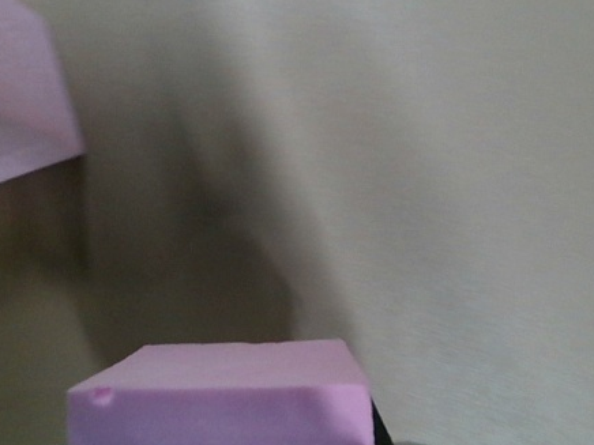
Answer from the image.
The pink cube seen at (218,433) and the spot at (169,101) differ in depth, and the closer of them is the pink cube seen at (218,433).
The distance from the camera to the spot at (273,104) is twenty-one centimetres.
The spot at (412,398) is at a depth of twenty-one centimetres.
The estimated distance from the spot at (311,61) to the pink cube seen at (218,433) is sixteen centimetres.
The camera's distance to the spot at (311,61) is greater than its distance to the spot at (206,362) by eight centimetres.
